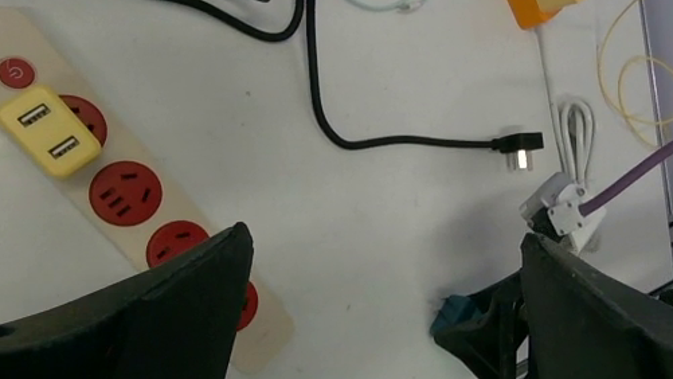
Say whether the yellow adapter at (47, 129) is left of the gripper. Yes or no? Yes
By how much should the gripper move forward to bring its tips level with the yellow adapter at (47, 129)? 8.3 centimeters
